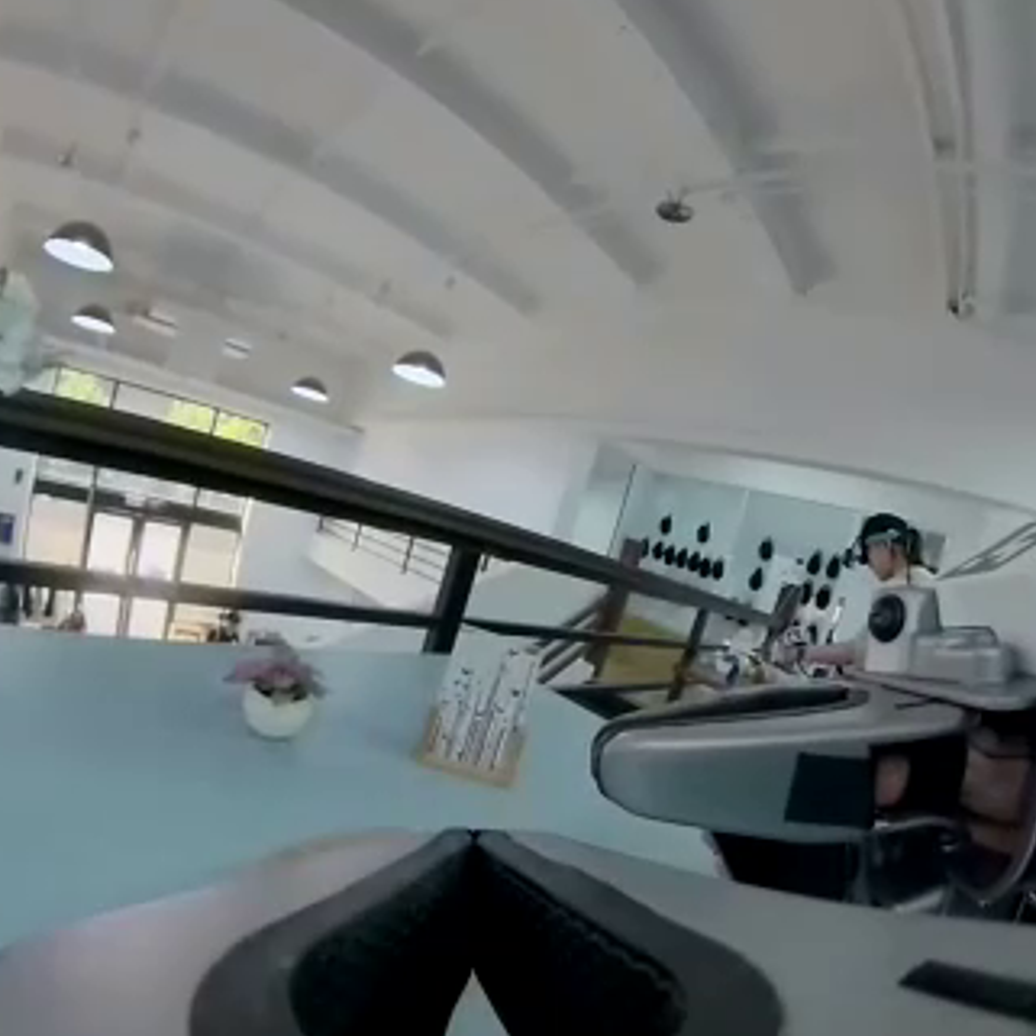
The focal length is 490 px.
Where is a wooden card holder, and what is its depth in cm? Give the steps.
Pixel: (476, 714)
Opposite edges: (437, 695), (525, 717)
Span in the image = sqrt((525 - 437)**2 + (717 - 695)**2) = 91 px
Physical span ~ 9.2 cm
Distance = focal length * physical span / span in the image = 490 * 9.2 / 91 = 49.5 cm
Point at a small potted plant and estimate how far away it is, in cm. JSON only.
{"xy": [279, 695], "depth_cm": 41.2}
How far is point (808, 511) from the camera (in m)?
4.415
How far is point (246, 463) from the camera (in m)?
0.675
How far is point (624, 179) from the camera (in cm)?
278.4
